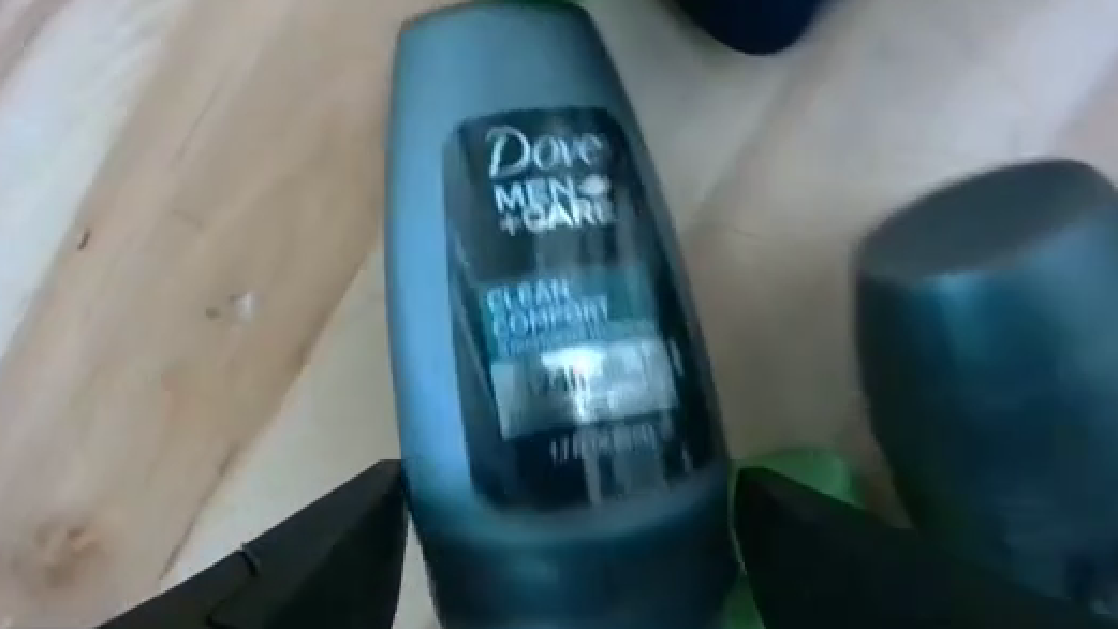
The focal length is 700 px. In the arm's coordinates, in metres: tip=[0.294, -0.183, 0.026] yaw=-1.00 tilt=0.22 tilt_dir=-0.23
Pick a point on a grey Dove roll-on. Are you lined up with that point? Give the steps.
Grey Dove roll-on: at (556, 346)
Where the gripper would land: (574, 491)
Gap right in the image ≈ -0.007 m
Gap up in the image ≈ 0.026 m
Image right, in the arm's axes = (cos(yaw), sin(yaw)) = (cos(-1.00), sin(-1.00)) = (0.540, -0.841)
Image up, in the arm's axes = (-sin(yaw), cos(yaw)) = (0.841, 0.540)
Move = gap right × image right + gap up × image up = -0.007 × (0.540, -0.841) + 0.026 × (0.841, 0.540) = (0.018, 0.020) m
Target = tip + move = (0.294, -0.183) + (0.018, 0.020) = (0.312, -0.163) m
Length of the move = √(0.018² + 0.020²) = 0.027 m
Lined up (within 0.02 m)? 0.027 ≥ 0.02, so no
